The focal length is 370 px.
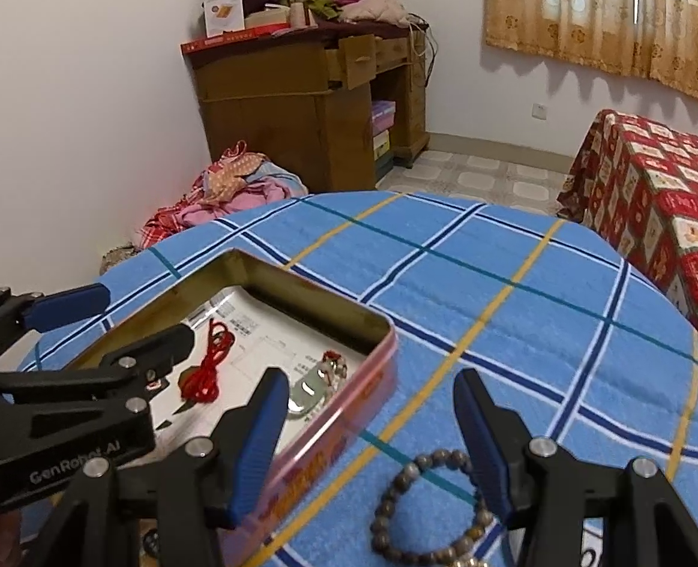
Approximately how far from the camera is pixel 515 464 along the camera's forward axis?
2.72 inches

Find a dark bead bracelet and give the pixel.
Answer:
[385, 502]

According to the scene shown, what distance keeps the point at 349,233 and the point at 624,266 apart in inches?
9.97

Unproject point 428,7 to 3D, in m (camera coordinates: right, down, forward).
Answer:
(0.419, -1.520, 1.572)

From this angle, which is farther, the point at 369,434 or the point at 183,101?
the point at 183,101

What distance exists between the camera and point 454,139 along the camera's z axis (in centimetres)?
203.9

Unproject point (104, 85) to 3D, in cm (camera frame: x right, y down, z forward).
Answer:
(-77.6, -61.6, 84.3)

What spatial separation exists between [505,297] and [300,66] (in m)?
1.035

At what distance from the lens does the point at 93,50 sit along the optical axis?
29.48 inches

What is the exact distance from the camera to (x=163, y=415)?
202mm

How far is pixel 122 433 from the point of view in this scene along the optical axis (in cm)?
9.1

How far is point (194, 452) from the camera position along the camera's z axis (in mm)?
73

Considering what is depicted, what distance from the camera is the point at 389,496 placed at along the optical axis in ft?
0.507

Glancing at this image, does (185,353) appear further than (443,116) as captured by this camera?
No

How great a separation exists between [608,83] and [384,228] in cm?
199.1

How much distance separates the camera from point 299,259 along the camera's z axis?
30.9cm

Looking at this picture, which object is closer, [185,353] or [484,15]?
[185,353]

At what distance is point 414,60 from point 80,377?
1.948m
